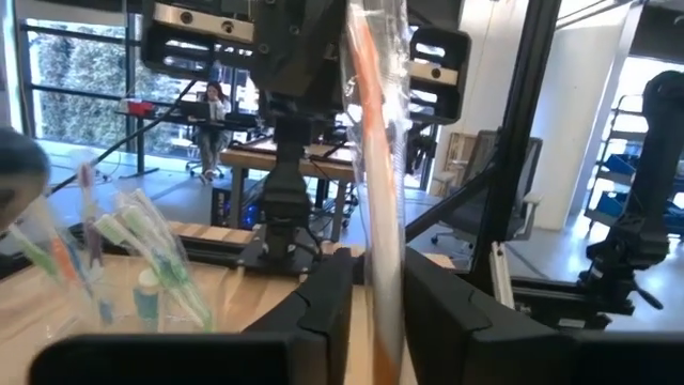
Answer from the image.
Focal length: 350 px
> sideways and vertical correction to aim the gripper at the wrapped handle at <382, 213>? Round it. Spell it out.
Right: zero centimetres; up: two centimetres.
